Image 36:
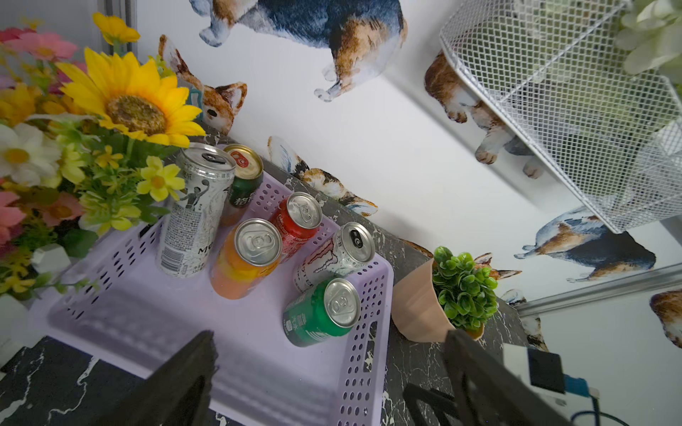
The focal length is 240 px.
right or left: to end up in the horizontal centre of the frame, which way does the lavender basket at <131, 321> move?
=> Right
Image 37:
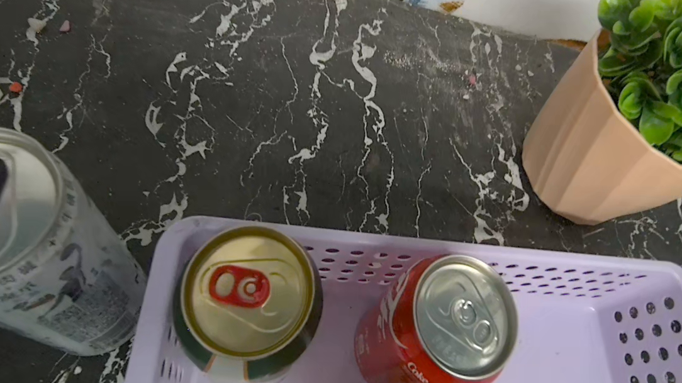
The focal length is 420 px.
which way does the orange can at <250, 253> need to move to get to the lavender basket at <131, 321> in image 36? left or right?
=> Left
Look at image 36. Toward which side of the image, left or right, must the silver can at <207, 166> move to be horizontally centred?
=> Right
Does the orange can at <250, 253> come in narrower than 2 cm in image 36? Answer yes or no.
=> No
